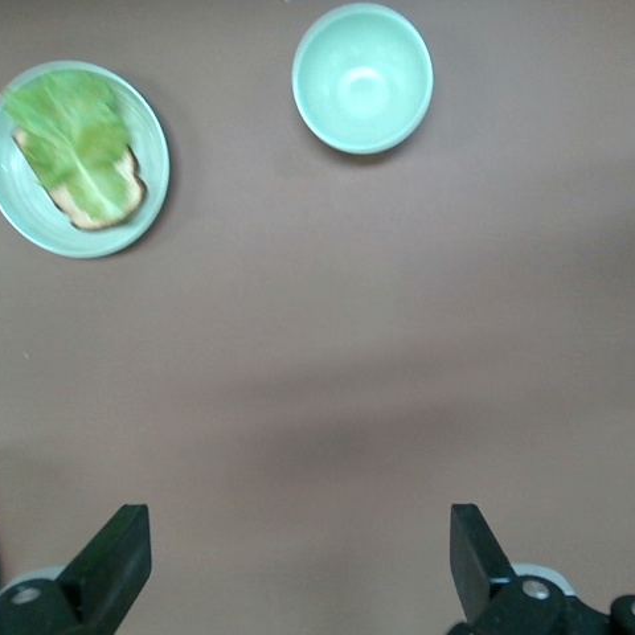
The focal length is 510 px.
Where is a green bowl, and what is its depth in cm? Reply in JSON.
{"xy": [363, 65], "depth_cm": 53.4}
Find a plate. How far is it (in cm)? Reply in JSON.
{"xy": [19, 195], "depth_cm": 56.3}
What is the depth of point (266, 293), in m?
0.582
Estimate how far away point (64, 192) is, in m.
0.552
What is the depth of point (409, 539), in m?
0.618
